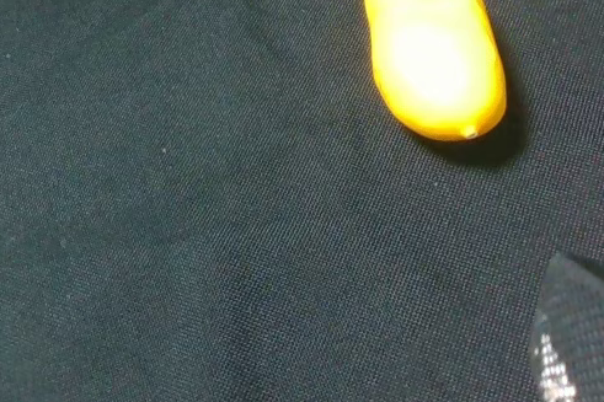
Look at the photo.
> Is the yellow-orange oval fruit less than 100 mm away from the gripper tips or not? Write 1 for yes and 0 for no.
0
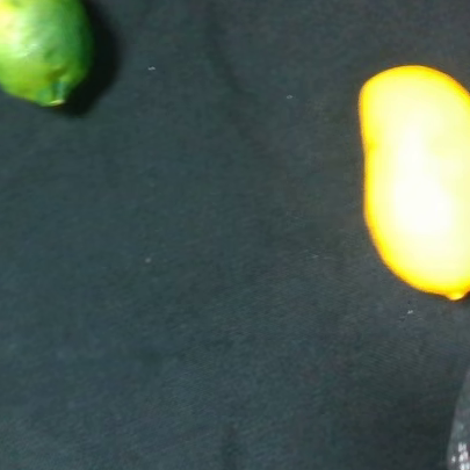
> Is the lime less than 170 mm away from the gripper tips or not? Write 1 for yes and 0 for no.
0
